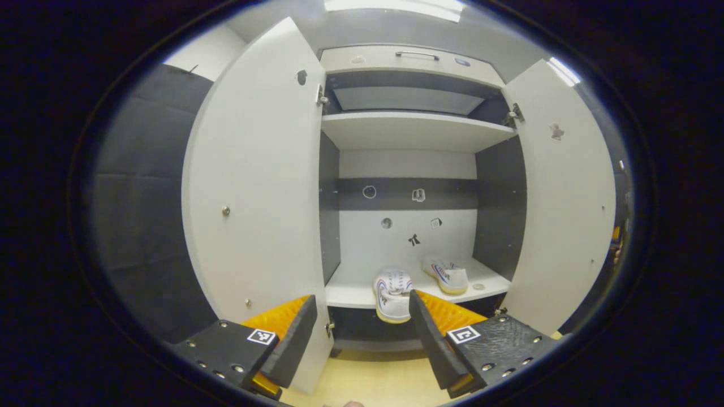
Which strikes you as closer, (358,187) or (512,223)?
(512,223)

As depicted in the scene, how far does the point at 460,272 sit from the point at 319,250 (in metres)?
0.328

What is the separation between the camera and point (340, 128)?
399 millimetres

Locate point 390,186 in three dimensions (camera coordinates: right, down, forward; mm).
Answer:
(96, -73, 596)

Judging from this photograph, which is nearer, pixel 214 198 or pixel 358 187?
pixel 214 198

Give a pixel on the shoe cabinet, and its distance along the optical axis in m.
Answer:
(415,130), 0.408 m

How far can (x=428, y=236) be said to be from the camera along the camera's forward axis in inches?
23.55

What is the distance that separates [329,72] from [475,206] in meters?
0.679

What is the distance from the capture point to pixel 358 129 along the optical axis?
41.5cm

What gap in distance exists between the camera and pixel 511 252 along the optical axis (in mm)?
369

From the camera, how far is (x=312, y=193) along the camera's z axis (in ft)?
1.063

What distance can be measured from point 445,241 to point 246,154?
25.48 inches

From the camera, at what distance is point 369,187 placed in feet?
1.968

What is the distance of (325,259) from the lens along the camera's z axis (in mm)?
446

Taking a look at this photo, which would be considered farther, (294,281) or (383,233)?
(383,233)

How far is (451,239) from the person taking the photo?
593 millimetres

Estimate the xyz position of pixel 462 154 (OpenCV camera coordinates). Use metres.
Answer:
(0.373, -0.217, 0.571)

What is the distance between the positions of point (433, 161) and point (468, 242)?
0.367 m
